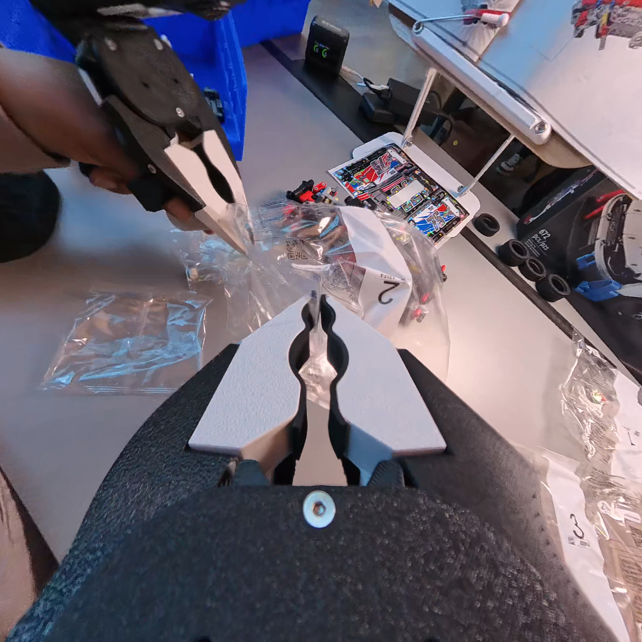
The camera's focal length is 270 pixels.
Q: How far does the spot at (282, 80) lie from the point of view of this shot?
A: Estimated at 497 mm.
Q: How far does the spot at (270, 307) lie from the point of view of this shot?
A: Estimated at 240 mm.
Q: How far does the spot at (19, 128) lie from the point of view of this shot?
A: Estimated at 178 mm.
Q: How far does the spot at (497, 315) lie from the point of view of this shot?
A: Estimated at 395 mm.
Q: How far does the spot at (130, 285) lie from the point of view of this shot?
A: Estimated at 262 mm.
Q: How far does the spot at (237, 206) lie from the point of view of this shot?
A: Estimated at 227 mm.
